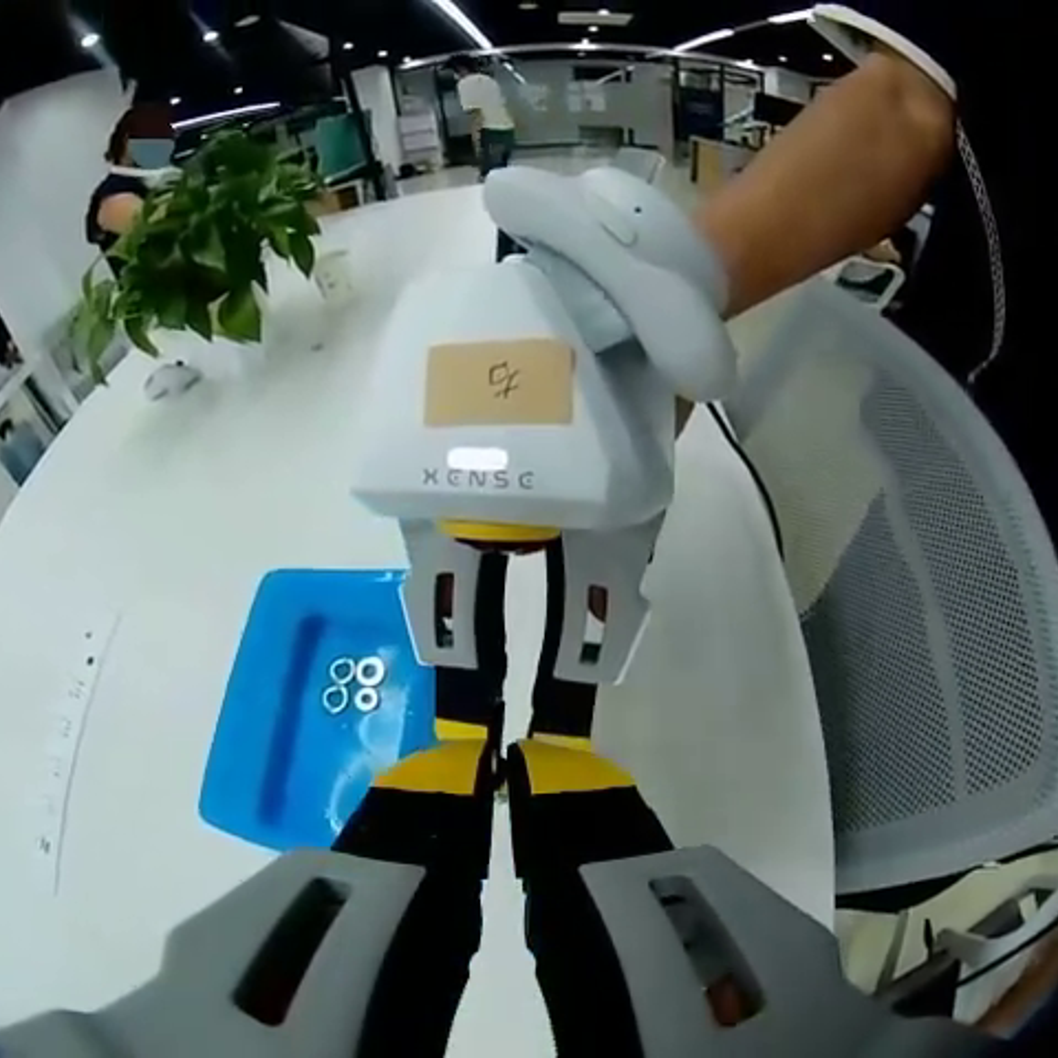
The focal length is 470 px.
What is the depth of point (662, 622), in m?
0.282
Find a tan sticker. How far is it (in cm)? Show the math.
Pixel: (481, 384)
Edge pixels: (426, 382), (571, 382)
Span in pixels = 571 - 426 = 145 px
Physical span ≈ 2.5 cm
Distance from the camera = focal length * physical span / span in pixels = 470 * 2.5 / 145 = 8.1 cm
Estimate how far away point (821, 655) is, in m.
0.303
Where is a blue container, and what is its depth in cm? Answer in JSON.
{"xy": [292, 765], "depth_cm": 24.4}
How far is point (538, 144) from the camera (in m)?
4.232
